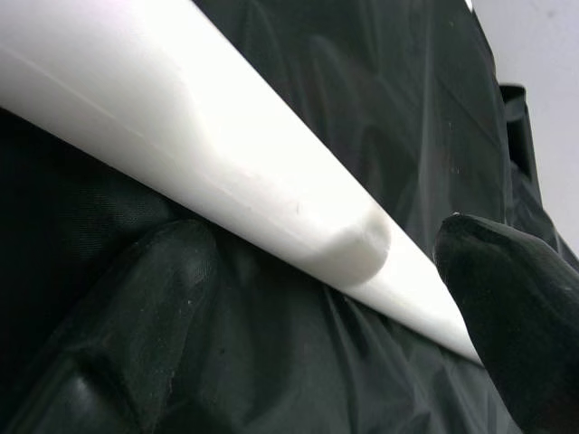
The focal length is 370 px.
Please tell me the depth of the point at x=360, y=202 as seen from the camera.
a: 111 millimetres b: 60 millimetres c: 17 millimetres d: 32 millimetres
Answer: a
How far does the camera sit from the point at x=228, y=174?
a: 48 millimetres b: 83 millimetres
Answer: b
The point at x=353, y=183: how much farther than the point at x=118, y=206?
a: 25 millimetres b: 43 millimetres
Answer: a
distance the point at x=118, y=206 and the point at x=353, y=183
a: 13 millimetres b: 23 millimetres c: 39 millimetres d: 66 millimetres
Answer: d
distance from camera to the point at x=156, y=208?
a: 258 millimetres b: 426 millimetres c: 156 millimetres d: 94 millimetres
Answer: d
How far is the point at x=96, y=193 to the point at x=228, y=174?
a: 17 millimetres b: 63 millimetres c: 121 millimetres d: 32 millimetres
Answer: d
